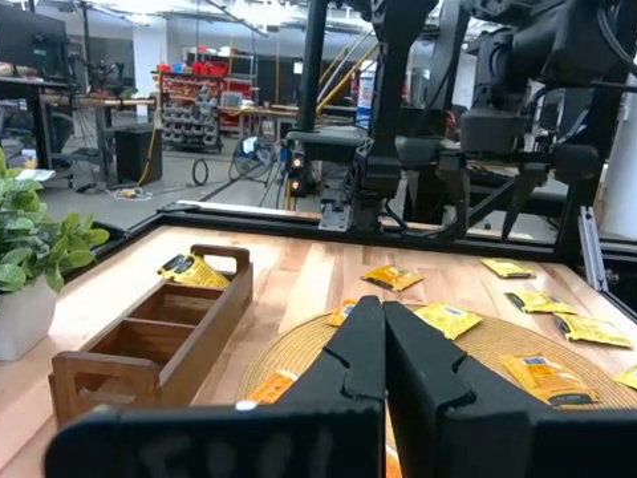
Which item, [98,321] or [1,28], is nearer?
[98,321]

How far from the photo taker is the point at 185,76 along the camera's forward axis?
14.349ft

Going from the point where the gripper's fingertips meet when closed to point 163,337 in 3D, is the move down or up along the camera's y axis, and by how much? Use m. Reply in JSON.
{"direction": "down", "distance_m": 0.069}

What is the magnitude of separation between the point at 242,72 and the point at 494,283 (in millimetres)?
4315

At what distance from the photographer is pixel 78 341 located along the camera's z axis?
46.7 centimetres

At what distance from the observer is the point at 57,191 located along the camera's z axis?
140.52 inches

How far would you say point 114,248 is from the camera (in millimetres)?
687

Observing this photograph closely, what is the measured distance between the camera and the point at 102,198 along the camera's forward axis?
346.1cm

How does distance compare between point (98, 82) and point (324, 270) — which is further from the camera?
point (98, 82)

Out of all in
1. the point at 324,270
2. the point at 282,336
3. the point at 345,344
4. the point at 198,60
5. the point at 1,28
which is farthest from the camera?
the point at 198,60

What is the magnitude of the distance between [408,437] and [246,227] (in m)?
0.747

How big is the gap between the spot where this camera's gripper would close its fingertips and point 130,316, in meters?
0.358

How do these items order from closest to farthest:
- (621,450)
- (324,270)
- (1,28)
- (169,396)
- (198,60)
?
(621,450) → (169,396) → (324,270) → (1,28) → (198,60)

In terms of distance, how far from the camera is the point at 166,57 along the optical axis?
14.898 ft

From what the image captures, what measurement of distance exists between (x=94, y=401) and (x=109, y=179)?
3970 millimetres

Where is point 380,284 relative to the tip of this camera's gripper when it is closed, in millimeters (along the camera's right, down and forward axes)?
(75, 48, 525)

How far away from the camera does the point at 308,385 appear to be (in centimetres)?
6.4

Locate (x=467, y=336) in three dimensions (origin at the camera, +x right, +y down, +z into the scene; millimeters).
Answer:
(180, 118, 504)

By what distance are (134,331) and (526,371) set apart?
0.387 m

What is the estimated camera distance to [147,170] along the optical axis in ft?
13.020

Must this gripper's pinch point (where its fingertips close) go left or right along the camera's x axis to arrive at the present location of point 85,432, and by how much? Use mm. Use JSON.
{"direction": "left", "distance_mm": 37}

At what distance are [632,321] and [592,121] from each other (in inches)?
12.87

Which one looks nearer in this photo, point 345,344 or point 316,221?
point 345,344

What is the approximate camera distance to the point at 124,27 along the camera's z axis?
4410 mm

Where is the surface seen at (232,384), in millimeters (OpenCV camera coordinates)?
(-80, 137, 410)

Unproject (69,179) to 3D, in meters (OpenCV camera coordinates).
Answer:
(-2.106, -0.500, 3.781)

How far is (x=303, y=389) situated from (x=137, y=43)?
5.133 metres
